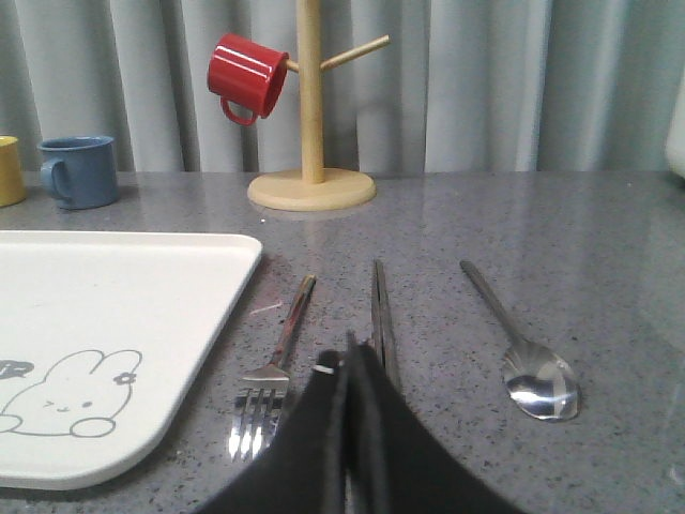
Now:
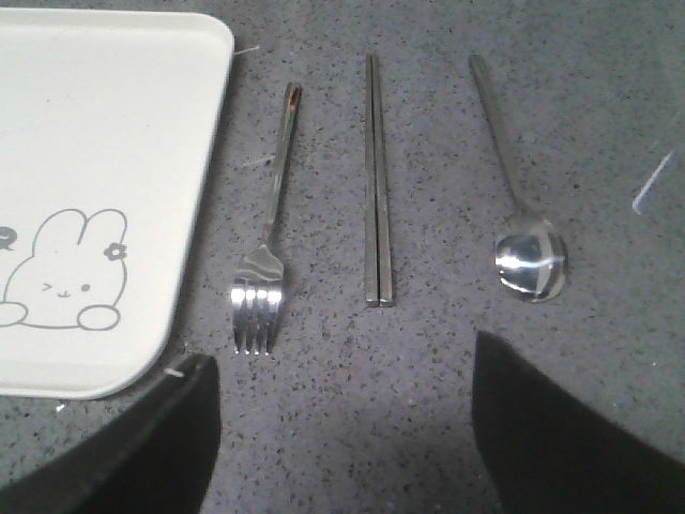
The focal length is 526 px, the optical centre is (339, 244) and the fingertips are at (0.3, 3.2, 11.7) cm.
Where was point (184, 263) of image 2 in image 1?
[189, 386]
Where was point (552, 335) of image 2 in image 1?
[579, 449]
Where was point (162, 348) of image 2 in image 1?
[149, 450]
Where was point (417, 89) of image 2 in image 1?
[417, 280]
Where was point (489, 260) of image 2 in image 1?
[500, 389]
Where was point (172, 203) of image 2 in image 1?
[188, 346]
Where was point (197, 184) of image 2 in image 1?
[213, 332]
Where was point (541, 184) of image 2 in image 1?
[540, 337]
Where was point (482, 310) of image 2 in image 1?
[498, 427]
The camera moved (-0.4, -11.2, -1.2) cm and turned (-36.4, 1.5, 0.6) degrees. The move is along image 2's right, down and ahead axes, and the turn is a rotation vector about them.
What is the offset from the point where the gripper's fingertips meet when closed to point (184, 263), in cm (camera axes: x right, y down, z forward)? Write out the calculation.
In image 1: (189, 386)
Lens distortion: small
With the camera's turn undone = (189, 386) rotated by (36.4, -1.5, -0.6) degrees = (168, 41)
Disparity in y = 41 − 263 = -222 px
Pixels from centre = 41 − 244 = -203 px
Depth = (focal length × move down − pixels from centre × move ahead) / disparity = (526 × (-11.2) − (-203) × (-1.2)) / (-222) = (-5891.2 − 243.6) / (-222) = -6134.8 / (-222) = 27.6 cm
Right of the camera = (x − centre x) × depth / focal length = (184 − 339) × 27.6 / 526 = -8.1 cm
Down from the camera = (y − centre y) × depth / focal length = (263 − 244) × 27.6 / 526 = 1.0 cm
Offset = (right, down, depth) − fingertips = (-8.1, 1.0, 27.6) − (0.3, 3.2, 11.7) = (-8.4, -2.2, 15.9) cm
Would closing now pinch that exact spot? no
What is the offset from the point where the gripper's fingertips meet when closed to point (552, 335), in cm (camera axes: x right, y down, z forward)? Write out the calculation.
In image 1: (579, 449)
Lens distortion: small
With the camera's turn undone = (579, 449) rotated by (36.4, -1.5, -0.6) degrees = (555, 99)
Disparity in y = 99 − 335 = -236 px
Pixels from centre = 99 − 244 = -145 px
Depth = (focal length × move down − pixels from centre × move ahead) / disparity = (526 × (-11.2) − (-145) × (-1.2)) / (-236) = (-5891.2 − 174) / (-236) = -6065.2 / (-236) = 25.7 cm
Right of the camera = (x − centre x) × depth / focal length = (552 − 339) × 25.7 / 526 = 10.4 cm
Down from the camera = (y − centre y) × depth / focal length = (335 − 244) × 25.7 / 526 = 4.4 cm
Offset = (right, down, depth) − fingertips = (10.4, 4.4, 25.7) − (0.3, 3.2, 11.7) = (10.1, 1.2, 14.0) cm
Would closing now pinch that exact spot? no
